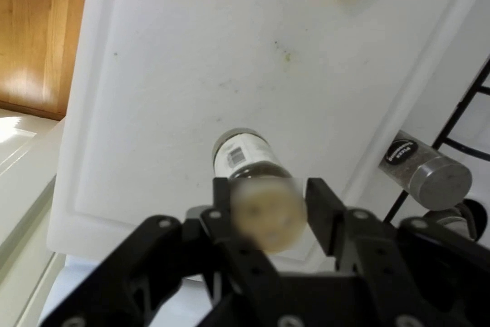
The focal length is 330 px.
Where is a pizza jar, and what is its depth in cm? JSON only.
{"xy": [423, 170], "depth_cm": 28.0}
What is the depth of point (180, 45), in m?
0.260
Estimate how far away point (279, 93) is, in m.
0.282
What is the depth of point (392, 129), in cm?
30.6
